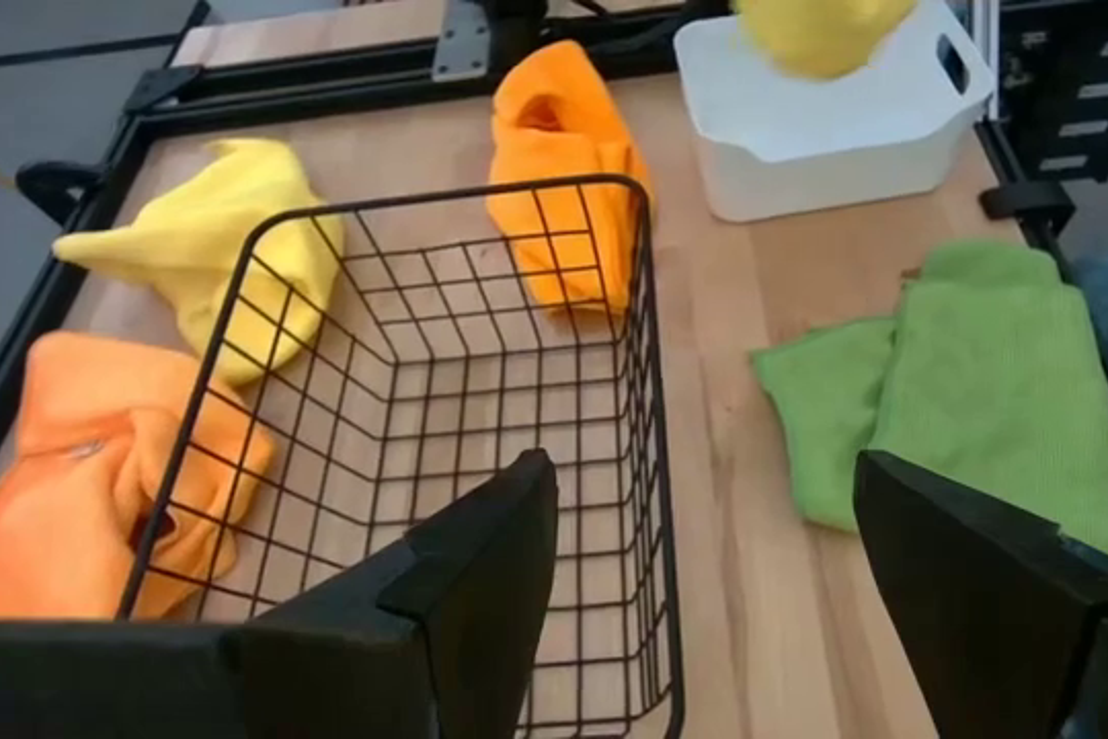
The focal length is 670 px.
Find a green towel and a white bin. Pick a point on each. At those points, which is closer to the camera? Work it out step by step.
Green towel: at (959, 382), depth: about 37.9 cm
White bin: at (887, 142), depth: about 43.9 cm
Depths: 37.9 < 43.9
Closer: green towel
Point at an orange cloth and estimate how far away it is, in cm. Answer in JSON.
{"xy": [107, 391], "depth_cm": 41.9}
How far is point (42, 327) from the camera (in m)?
0.498
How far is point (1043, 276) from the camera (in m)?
0.420
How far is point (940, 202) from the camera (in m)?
0.484
